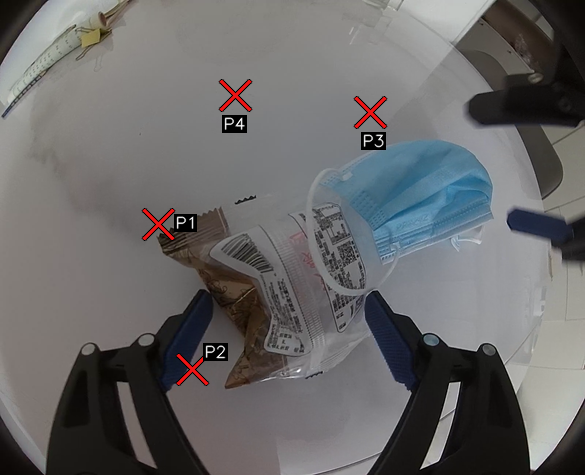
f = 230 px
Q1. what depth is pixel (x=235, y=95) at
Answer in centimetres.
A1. 16.7 cm.

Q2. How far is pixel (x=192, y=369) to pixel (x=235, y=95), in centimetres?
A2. Somewhere around 22.0 cm.

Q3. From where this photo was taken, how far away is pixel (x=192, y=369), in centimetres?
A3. The depth is 12.3 cm.

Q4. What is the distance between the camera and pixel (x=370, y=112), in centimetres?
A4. Looks like 18.8 cm.

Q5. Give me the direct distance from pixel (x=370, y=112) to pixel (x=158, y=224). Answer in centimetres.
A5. ~21.2 cm

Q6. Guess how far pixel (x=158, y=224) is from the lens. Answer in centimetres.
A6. About 13.8 cm from the camera.

